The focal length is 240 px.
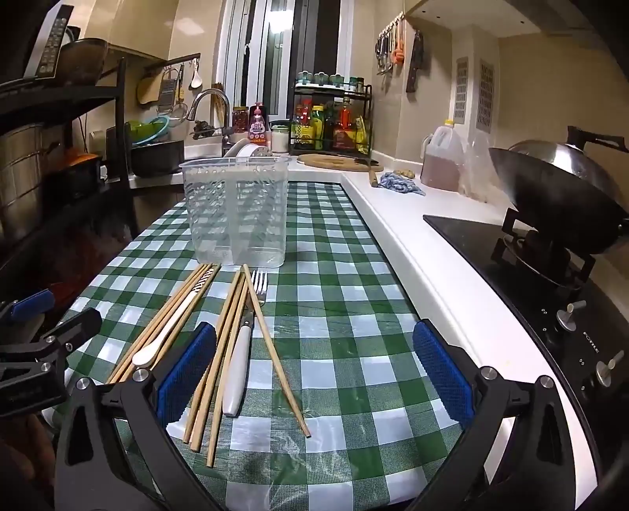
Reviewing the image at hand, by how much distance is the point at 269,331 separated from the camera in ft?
0.80

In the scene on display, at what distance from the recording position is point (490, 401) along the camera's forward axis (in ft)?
0.15

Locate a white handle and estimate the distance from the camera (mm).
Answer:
(240, 366), 192 mm

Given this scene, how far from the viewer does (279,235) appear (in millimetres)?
332

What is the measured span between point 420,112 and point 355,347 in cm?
89.3

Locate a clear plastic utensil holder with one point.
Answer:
(238, 212)

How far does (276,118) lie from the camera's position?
47.95 inches

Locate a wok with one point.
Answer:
[562, 189]

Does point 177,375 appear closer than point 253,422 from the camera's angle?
Yes

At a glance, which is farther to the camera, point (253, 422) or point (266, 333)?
point (266, 333)

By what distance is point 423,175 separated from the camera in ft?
2.42

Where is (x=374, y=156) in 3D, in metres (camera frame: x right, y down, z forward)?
(0.283, -0.472, 1.042)

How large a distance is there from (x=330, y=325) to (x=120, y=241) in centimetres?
98.2

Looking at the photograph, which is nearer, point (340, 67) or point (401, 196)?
point (401, 196)

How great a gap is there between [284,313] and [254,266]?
4.29 inches

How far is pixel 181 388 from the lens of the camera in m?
0.07

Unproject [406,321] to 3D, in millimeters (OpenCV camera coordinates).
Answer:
(108, 75, 263)

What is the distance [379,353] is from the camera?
0.736 feet

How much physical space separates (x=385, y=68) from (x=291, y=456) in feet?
4.12

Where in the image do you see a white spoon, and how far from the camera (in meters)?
(165, 334), 0.212 meters

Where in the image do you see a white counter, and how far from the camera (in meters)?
(413, 220), 0.410 meters

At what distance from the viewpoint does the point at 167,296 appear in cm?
27.1
